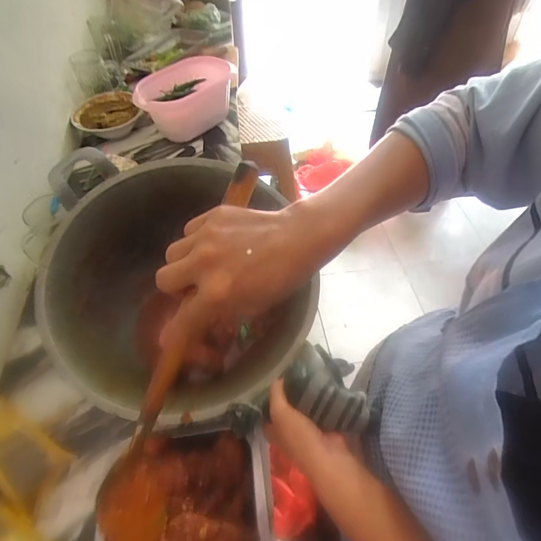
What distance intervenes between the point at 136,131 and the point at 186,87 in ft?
0.530

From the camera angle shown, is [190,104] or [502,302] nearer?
[502,302]

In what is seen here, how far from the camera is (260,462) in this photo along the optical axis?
459 mm

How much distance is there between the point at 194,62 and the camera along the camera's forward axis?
0.869 meters

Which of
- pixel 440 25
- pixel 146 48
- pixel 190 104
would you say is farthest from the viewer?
pixel 146 48

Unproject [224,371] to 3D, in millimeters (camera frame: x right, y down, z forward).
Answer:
(-65, 141, 527)

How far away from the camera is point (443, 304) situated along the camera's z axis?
1.580 m

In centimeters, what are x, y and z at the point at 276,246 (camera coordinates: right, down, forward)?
(0.5, -1.7, 27.6)

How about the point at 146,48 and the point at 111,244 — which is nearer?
the point at 111,244

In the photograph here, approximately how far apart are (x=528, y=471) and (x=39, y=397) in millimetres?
591

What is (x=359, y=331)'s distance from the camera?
1526 mm

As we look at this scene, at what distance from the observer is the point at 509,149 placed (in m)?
0.298

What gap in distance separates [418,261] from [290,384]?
1.342 metres

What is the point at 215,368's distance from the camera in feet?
1.711

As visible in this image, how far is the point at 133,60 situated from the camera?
1068 mm

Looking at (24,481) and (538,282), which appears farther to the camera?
(24,481)

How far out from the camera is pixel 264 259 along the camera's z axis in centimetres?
27.2

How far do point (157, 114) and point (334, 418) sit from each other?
0.715 metres

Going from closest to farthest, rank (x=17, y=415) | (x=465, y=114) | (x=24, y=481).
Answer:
(x=465, y=114) → (x=24, y=481) → (x=17, y=415)

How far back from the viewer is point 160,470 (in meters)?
0.405

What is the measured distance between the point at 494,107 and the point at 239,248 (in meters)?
0.227

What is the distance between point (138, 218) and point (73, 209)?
9.0 centimetres

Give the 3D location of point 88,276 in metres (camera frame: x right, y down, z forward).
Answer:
(-0.262, 0.008, 0.542)
